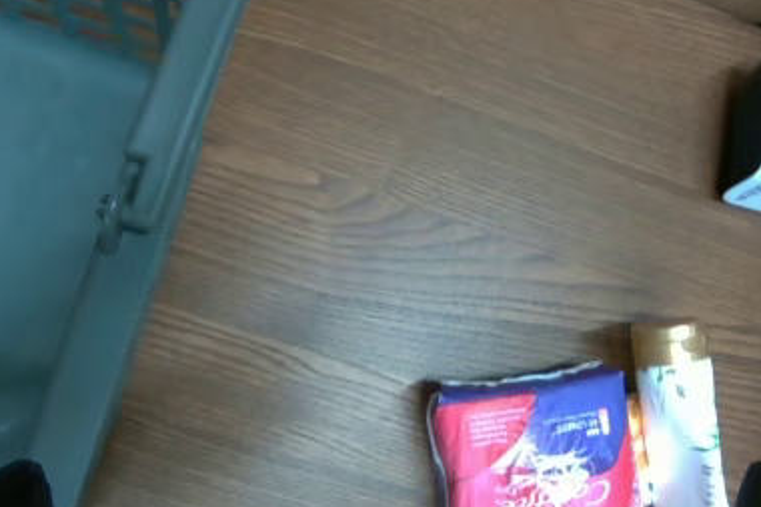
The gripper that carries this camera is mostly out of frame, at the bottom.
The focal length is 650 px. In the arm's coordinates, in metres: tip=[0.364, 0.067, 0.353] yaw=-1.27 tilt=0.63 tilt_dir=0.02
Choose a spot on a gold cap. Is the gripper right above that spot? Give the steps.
Gold cap: at (669, 343)
Where the gripper would land: (272, 393)
Gap right in the image ≈ 0.262 m
Gap up in the image ≈ 0.037 m
Image right, in the arm's axes = (cos(yaw), sin(yaw)) = (cos(-1.27), sin(-1.27)) = (0.296, -0.955)
Image up, in the arm's axes = (-sin(yaw), cos(yaw)) = (0.955, 0.296)
Move = gap right × image right + gap up × image up = 0.262 × (0.296, -0.955) + 0.037 × (0.955, 0.296) = (0.113, -0.239) m
Goal = tip + move = (0.364, 0.067) + (0.113, -0.239) = (0.477, -0.172) m
Length of the move = √(0.113² + (-0.239)²) = 0.264 m
Lined up (within 0.02 m)? 0.264 ≥ 0.02, so no
